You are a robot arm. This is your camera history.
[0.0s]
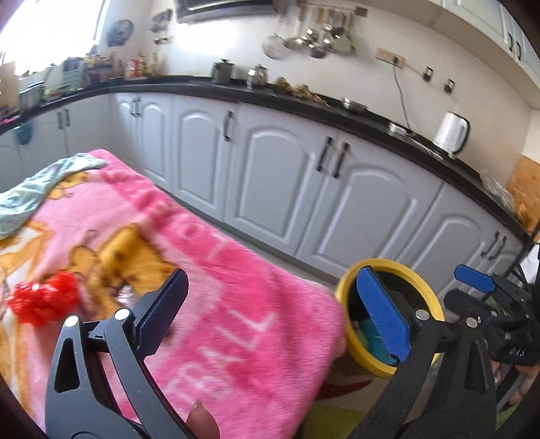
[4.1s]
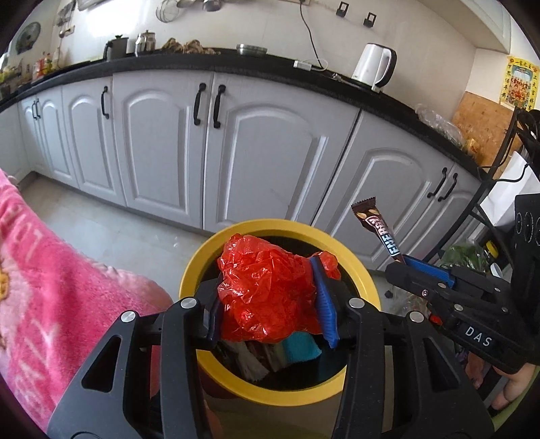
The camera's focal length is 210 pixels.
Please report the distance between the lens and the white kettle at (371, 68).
Looking through the camera, the white kettle at (371, 68) is about 627 mm away.
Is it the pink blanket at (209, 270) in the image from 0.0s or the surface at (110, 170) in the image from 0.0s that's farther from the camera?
Comparing the pink blanket at (209, 270) in the image from 0.0s with the surface at (110, 170) in the image from 0.0s, the object at greater depth is the surface at (110, 170) in the image from 0.0s.
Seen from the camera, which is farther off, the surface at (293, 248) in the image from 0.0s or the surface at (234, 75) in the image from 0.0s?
Of the surface at (293, 248) in the image from 0.0s and the surface at (234, 75) in the image from 0.0s, the more distant from the viewpoint is the surface at (234, 75) in the image from 0.0s.
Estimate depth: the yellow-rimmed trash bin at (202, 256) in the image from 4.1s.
The photo places the yellow-rimmed trash bin at (202, 256) in the image from 4.1s at a depth of 260 mm.
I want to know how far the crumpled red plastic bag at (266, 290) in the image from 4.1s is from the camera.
Looking through the camera, the crumpled red plastic bag at (266, 290) in the image from 4.1s is about 87 mm away.
